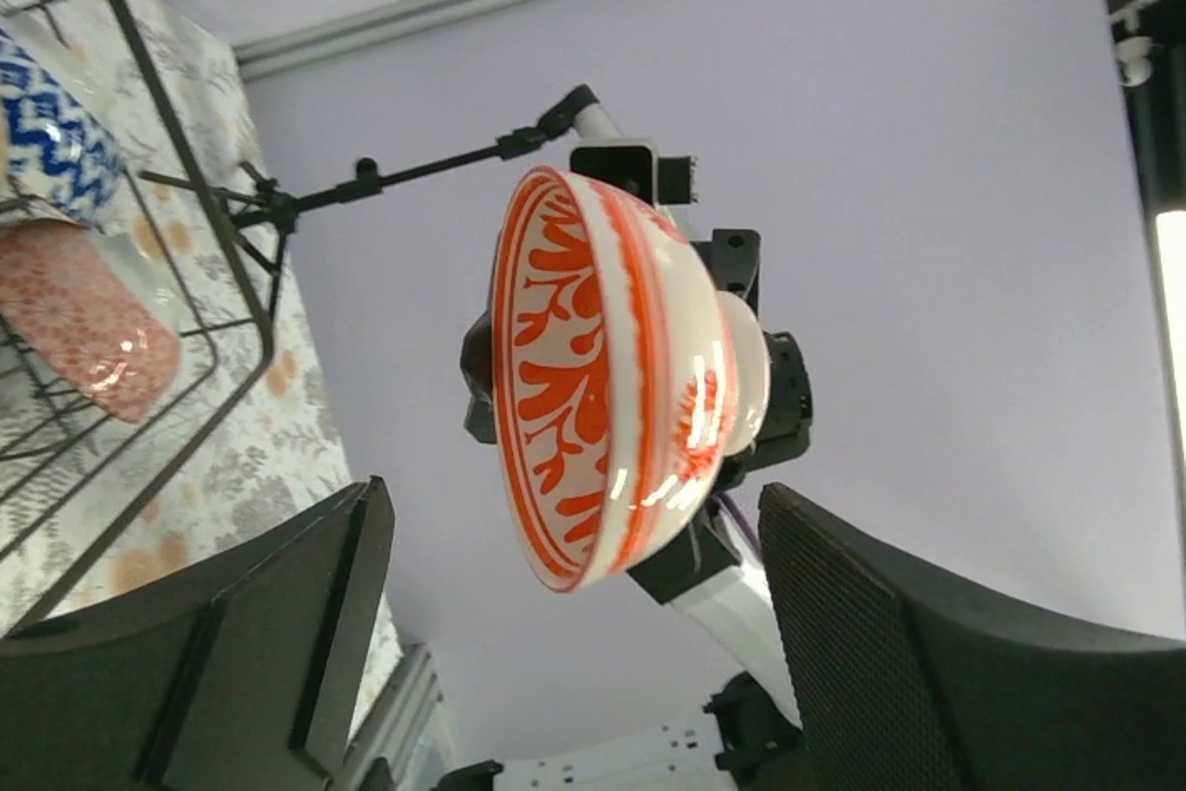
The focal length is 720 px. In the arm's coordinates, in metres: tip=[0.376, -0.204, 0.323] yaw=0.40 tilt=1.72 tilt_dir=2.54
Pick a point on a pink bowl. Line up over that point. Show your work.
Pink bowl: at (613, 347)
Spot straight below the gripper: left of the image
Offset right in the image ~ -0.023 m (measured in the arm's xy plane; from this camera angle, the point appears right of the landing spot)
Offset up in the image ~ 0.016 m
Image right, in the arm's axes = (cos(yaw), sin(yaw)) = (cos(0.40), sin(0.40)) = (0.921, 0.389)
Image up, in the arm's axes = (-sin(yaw), cos(yaw)) = (-0.389, 0.921)
Move = offset right * image right + offset up * image up = -0.023 * (0.921, 0.389) + 0.016 * (-0.389, 0.921) = (-0.027, 0.006) m
Target = tip + move = (0.376, -0.204) + (-0.027, 0.006) = (0.349, -0.198) m
Distance to move = sqrt((-0.027)**2 + 0.006**2) = 0.028 m
Lined up already (within 0.02 m)? 0.028 >= 0.02, so no
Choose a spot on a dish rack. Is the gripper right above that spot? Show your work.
Dish rack: at (15, 469)
Spot straight below the gripper: left of the image
Offset right in the image ~ 0.001 m
Offset up in the image ~ 0.221 m
Image right, in the arm's axes = (cos(yaw), sin(yaw)) = (cos(0.40), sin(0.40)) = (0.921, 0.389)
Image up, in the arm's axes = (-sin(yaw), cos(yaw)) = (-0.389, 0.921)
Move = offset right * image right + offset up * image up = 0.001 * (0.921, 0.389) + 0.221 * (-0.389, 0.921) = (-0.085, 0.204) m
Target = tip + move = (0.376, -0.204) + (-0.085, 0.204) = (0.291, 0.000) m
Distance to move = sqrt((-0.085)**2 + 0.204**2) = 0.221 m
Lined up (within 0.02 m)? 0.221 >= 0.02, so no
